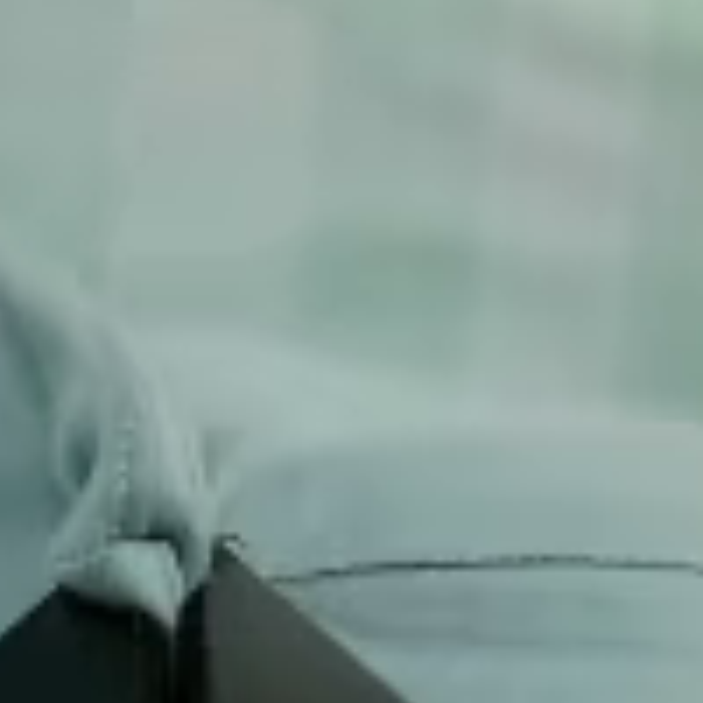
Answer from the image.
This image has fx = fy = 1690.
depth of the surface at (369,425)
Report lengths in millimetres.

~320 mm

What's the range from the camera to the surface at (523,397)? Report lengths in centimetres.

~33.8 cm

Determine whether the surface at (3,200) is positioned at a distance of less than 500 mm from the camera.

yes

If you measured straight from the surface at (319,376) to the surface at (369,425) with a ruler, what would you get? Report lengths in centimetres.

~1.5 cm

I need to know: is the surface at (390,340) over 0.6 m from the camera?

no

